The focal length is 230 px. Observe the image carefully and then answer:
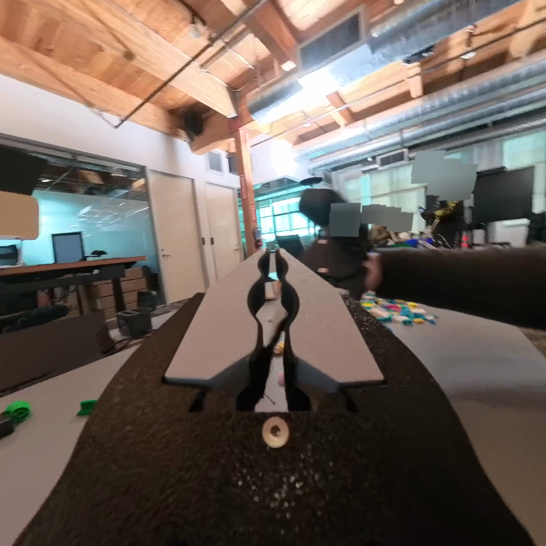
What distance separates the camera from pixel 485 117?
13.269ft

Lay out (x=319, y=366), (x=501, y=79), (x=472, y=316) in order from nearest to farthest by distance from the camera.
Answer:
(x=319, y=366)
(x=472, y=316)
(x=501, y=79)

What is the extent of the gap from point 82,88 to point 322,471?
4759 millimetres

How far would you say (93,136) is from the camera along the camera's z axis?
327.4 centimetres

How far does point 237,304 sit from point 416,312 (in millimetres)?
485

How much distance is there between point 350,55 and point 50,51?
3524 millimetres

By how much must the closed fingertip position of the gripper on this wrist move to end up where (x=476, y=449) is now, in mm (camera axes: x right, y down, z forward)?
(148, 144, 15)

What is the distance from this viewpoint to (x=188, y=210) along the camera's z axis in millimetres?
4619

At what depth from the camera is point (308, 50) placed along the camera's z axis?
2.35 metres

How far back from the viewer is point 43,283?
1.28m

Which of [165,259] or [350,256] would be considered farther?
[165,259]

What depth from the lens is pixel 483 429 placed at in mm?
184

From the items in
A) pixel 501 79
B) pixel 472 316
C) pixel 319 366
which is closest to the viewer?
pixel 319 366

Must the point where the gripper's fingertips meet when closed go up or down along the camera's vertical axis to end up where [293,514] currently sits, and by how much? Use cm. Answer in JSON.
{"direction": "down", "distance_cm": 5.6}

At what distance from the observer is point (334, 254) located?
0.27 metres

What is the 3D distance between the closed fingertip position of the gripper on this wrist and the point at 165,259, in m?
4.52

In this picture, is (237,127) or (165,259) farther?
(165,259)

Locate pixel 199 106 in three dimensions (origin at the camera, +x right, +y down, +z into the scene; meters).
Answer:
(-1.302, -2.944, 4.058)

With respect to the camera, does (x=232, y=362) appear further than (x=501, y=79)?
No

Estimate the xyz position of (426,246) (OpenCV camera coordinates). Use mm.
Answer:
(1354, -235, 2022)

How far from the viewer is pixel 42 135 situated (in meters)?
2.85

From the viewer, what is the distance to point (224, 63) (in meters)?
3.20

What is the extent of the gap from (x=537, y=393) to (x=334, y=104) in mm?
4916

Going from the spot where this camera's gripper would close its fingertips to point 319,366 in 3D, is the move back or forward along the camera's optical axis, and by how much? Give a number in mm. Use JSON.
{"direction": "back", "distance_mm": 85}

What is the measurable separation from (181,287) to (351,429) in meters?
4.76

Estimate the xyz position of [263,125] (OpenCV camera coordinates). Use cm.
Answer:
(-18.2, -282.7, 438.4)

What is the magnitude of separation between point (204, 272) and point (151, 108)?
3014mm
